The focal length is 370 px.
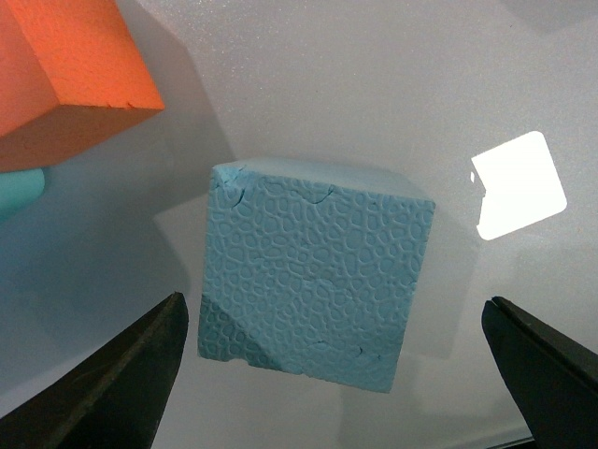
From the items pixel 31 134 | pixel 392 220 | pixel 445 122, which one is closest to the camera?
pixel 392 220

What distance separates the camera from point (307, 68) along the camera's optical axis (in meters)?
0.155

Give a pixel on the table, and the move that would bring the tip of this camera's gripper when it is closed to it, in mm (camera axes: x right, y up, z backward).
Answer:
(374, 84), offset (22, 81, -51)

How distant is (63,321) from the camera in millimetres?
200

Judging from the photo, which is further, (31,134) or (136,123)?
(136,123)

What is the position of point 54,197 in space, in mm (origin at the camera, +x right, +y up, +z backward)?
(-121, 16, -183)

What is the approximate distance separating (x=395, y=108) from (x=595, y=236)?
100mm

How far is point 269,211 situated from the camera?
0.328 ft

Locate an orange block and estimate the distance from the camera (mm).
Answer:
[65, 75], 107 mm

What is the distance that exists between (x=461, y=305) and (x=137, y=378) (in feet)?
0.469

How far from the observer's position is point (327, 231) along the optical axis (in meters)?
0.099

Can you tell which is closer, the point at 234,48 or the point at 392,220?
the point at 392,220

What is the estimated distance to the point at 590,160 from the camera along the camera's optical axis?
149 millimetres

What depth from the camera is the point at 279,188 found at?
0.098 metres

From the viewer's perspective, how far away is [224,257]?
0.105 m

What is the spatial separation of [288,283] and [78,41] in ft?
0.334

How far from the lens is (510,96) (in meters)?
0.148

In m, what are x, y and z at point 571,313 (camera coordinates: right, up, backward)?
(0.122, -0.037, -0.165)

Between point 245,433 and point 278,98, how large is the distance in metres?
0.173
